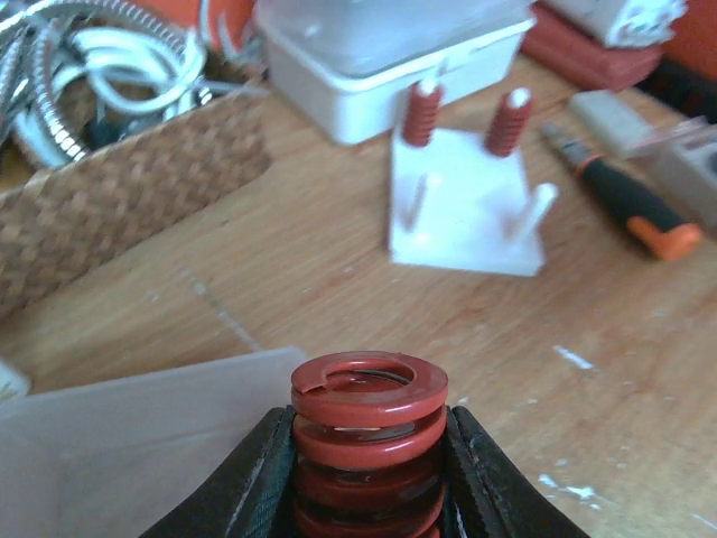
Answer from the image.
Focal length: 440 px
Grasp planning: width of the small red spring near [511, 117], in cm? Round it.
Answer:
about 3 centimetres
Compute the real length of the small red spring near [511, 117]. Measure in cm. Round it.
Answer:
about 6 centimetres
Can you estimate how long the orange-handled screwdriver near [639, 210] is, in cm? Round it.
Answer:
about 16 centimetres
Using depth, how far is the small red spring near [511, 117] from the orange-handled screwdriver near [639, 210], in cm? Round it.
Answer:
about 13 centimetres
